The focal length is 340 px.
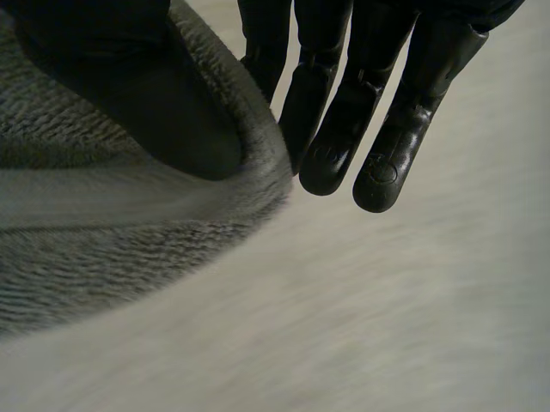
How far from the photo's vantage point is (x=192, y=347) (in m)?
0.550

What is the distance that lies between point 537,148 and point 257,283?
74.3 centimetres

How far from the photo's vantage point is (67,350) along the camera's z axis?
0.493m

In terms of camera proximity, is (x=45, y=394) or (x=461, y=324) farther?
(x=461, y=324)

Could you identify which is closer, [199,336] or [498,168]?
[199,336]

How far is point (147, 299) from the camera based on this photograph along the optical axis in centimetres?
52.9

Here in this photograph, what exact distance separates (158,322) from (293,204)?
0.970 ft

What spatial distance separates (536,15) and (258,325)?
37.35 inches

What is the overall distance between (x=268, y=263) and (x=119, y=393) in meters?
0.305

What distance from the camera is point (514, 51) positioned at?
0.774 m

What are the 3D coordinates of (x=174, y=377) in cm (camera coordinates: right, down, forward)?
(-15.8, 28.1, 54.1)

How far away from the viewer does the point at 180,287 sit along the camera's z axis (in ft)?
1.788

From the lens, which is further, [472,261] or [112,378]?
[472,261]

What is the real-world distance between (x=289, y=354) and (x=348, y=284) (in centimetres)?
16.7

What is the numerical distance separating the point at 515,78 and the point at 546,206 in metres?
0.316

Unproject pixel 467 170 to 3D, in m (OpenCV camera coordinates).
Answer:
(0.424, -0.071, 0.731)

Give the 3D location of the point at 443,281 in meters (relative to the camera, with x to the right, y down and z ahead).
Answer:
(0.364, 0.167, 0.713)

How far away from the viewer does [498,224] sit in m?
0.761

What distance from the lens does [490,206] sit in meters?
0.752

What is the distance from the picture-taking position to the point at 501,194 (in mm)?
761

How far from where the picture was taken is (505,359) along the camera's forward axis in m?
0.772
